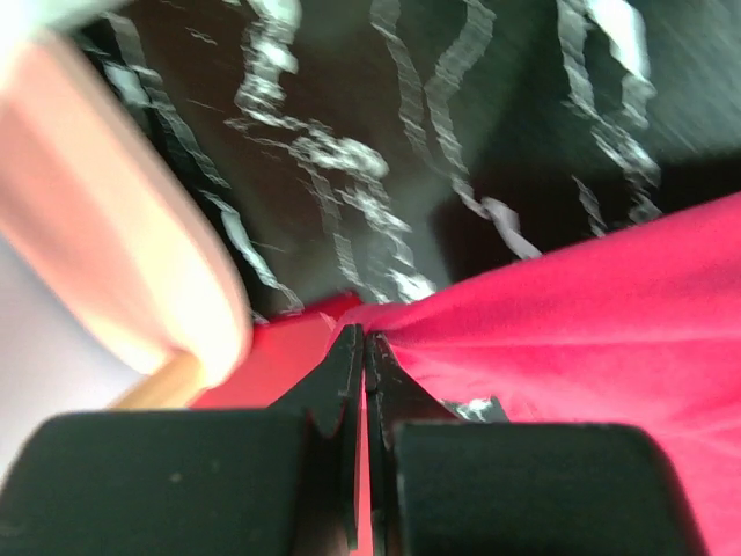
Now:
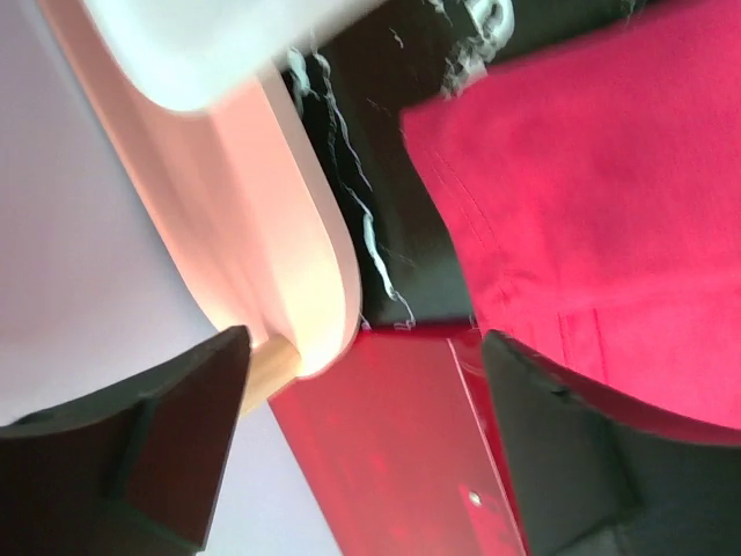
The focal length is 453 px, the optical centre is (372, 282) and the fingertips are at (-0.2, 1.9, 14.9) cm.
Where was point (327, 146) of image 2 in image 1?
[170, 155]
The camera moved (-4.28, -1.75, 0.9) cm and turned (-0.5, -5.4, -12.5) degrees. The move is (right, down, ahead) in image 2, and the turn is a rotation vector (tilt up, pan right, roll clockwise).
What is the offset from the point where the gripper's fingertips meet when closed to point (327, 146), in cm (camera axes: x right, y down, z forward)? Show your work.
Match in image 1: (170, 155)
Lens distortion: small
Corrected for the turn = (170, 155) rotated by (0.5, 5.4, 12.5) degrees = (250, 120)
Parallax in x = 250 - 327 = -77 px
Pixels from centre = 250 - 372 = -122 px
Depth = (focal length · move right - pixels from centre · move ahead) / parallax = (453 · (-4.28) - (-122) · 0.9) / (-77) = (-1938.84 - (-109.8)) / (-77) = -1829.04 / (-77) = 23.8 cm
Right of the camera = (x - centre x) · depth / focal length = (327 - 372) · 23.8 / 453 = -2.4 cm
Down from the camera = (y - centre y) · depth / focal length = (146 - 282) · 23.8 / 453 = -7.1 cm
Offset = (right, down, depth) - fingertips = (-2.4, -7.1, 23.8) - (-0.2, 1.9, 14.9) = (-2.2, -9.0, 8.9) cm
Would closing now pinch that exact spot? no
